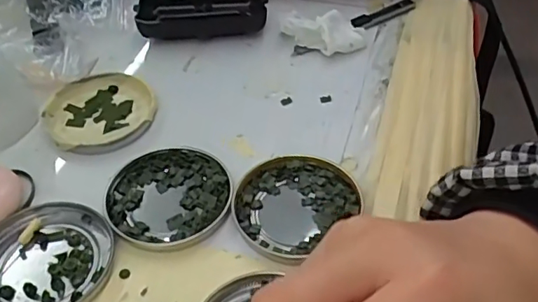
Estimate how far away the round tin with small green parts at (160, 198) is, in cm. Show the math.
Edges: (105, 197), (231, 197)
True span ~ 8.1 cm
Span in the image = 231 - 105 = 126 px
Focal length ~ 540 px
Depth = focal length * true span / span in the image = 540 * 8.1 / 126 = 34.7 cm
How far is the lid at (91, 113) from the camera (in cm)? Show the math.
Edges: (41, 112), (156, 111)
True span ~ 8.5 cm
Span in the image = sqrt((156 - 41)**2 + (112 - 111)**2) = 115 px
Depth = focal length * true span / span in the image = 540 * 8.5 / 115 = 39.9 cm
